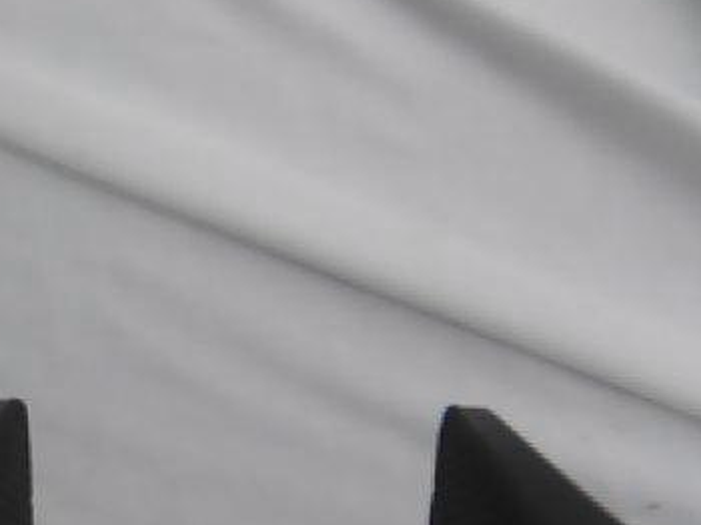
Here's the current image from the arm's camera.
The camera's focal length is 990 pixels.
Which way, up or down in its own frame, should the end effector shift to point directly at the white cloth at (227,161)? down
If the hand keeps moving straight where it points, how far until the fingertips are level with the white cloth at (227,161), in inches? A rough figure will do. 8
